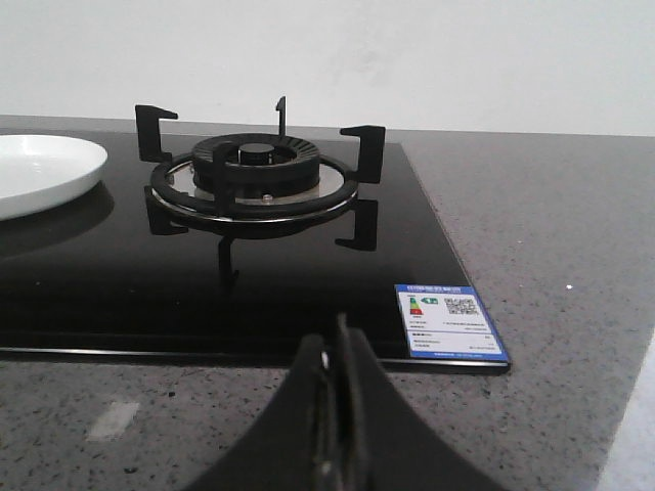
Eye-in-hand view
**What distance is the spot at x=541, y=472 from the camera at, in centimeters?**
Around 19.1 cm.

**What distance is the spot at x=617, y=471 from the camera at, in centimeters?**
Around 19.3 cm.

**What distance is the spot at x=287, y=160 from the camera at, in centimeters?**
Around 45.8 cm.

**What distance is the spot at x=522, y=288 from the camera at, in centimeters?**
Around 31.5 cm.

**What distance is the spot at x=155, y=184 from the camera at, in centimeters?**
Around 40.9 cm.

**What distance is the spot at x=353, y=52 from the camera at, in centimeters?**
Around 66.1 cm.

